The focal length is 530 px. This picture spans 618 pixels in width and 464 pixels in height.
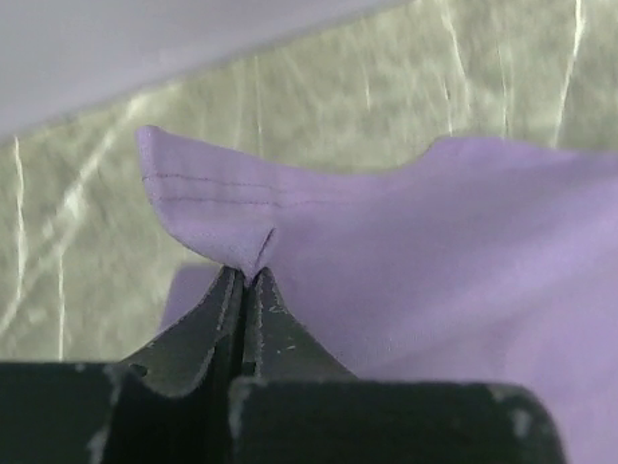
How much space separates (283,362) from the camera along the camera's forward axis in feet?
0.266

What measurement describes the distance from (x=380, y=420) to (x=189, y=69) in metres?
0.253

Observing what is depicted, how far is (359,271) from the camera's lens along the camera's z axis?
23.4 centimetres

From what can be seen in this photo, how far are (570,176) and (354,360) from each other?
13.3 cm

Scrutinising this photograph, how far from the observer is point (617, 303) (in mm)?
235

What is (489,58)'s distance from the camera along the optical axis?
266 millimetres

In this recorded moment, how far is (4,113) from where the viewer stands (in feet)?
0.825

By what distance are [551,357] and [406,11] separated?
7.00 inches

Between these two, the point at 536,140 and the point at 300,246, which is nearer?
the point at 300,246

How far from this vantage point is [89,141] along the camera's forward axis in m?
0.251

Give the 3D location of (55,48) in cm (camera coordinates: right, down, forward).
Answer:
(-13.0, -9.4, 25.7)

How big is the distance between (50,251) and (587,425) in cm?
25.1

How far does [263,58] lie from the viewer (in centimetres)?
26.1

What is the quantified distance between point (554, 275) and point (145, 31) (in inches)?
8.90

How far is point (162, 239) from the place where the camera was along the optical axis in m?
0.247

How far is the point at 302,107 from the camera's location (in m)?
0.258

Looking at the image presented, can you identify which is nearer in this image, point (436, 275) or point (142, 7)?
point (436, 275)

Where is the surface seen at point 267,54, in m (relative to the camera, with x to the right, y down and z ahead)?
(-0.021, -0.090, 0.261)

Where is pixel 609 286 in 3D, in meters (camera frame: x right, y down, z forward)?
(0.129, 0.023, 0.236)

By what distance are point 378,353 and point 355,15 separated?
16.7 cm
